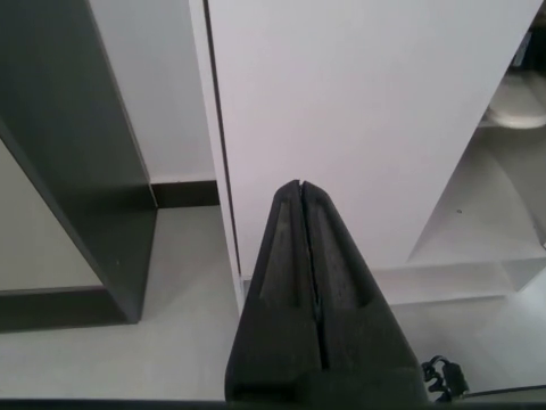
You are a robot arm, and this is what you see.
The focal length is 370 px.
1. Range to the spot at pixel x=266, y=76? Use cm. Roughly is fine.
Its depth is about 27 cm.
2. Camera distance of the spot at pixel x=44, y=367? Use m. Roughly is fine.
Somewhere near 0.52 m.
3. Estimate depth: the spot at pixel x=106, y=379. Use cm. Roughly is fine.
Its depth is about 51 cm.
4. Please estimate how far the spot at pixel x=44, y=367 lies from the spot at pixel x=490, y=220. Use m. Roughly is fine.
Around 0.67 m, point to point.
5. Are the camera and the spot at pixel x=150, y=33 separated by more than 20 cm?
yes
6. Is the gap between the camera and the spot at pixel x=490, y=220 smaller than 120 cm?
yes
